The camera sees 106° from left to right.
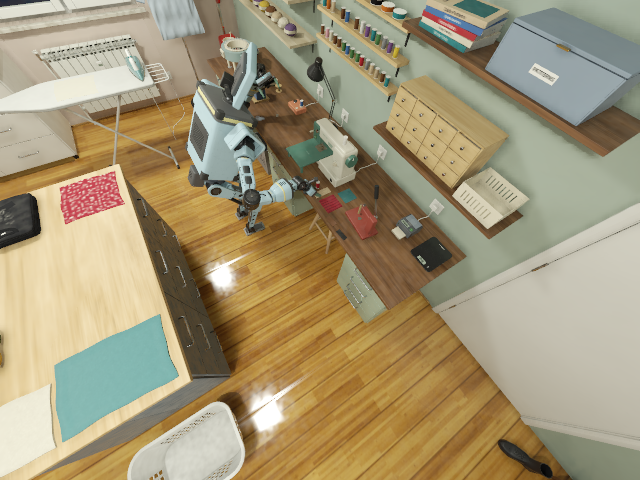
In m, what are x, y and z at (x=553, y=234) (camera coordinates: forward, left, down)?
(1.083, -1.038, -0.024)

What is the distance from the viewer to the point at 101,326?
3.646ft

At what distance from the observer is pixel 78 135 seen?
2.891 metres

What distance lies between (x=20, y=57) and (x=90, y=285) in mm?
2885

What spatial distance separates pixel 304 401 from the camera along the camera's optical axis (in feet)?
5.753

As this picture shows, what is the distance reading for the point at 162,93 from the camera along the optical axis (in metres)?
3.179

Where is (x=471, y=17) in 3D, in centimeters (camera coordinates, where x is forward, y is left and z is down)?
(83.0, -51.6, -75.8)

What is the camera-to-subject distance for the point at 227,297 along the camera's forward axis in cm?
207.8

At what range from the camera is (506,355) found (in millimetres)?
1646

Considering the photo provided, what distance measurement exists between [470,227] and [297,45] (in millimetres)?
1780

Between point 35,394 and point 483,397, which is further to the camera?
point 483,397

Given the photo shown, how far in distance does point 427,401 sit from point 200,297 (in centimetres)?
191.0

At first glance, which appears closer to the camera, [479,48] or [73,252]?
[479,48]

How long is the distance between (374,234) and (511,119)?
84.2 centimetres

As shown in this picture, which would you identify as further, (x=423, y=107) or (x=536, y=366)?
(x=536, y=366)

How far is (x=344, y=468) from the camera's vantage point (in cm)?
159.1

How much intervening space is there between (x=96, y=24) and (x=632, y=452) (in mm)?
5119

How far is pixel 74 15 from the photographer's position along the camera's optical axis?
7.685 ft

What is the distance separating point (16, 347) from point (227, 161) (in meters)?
1.302

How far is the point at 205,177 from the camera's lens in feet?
5.081

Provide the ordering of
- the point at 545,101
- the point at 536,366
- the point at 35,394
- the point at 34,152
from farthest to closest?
1. the point at 34,152
2. the point at 536,366
3. the point at 35,394
4. the point at 545,101

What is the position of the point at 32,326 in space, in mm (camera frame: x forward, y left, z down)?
(1095, 1292, 389)

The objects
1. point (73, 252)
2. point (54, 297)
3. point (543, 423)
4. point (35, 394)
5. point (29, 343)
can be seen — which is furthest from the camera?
point (543, 423)
